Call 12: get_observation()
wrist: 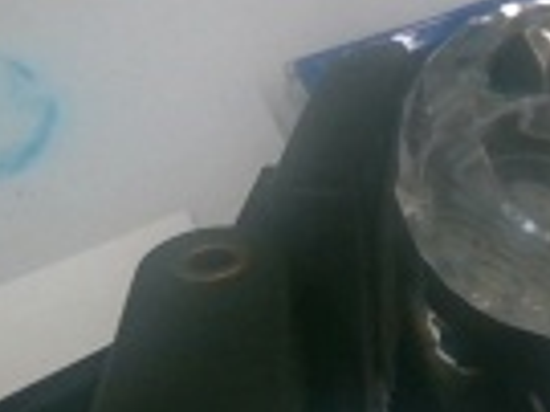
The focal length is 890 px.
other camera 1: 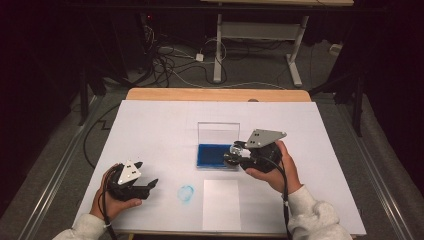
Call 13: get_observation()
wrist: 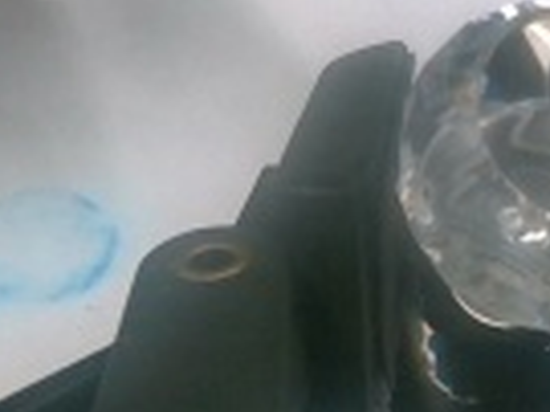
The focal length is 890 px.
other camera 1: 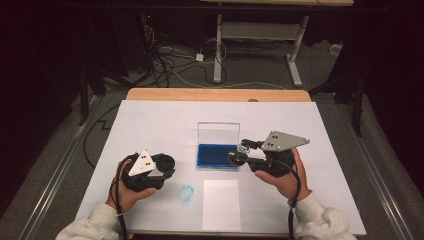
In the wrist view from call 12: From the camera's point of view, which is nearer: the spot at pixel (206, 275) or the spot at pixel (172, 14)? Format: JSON {"answer": "spot at pixel (206, 275)"}
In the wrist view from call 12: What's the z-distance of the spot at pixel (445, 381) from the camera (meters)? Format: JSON {"answer_m": 0.101}
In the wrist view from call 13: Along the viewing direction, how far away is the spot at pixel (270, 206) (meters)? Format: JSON {"answer_m": 0.080}
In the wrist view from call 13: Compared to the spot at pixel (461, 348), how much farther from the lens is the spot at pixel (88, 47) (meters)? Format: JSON {"answer_m": 0.260}
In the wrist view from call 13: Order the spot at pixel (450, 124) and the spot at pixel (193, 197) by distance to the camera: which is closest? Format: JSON {"answer": "spot at pixel (450, 124)"}
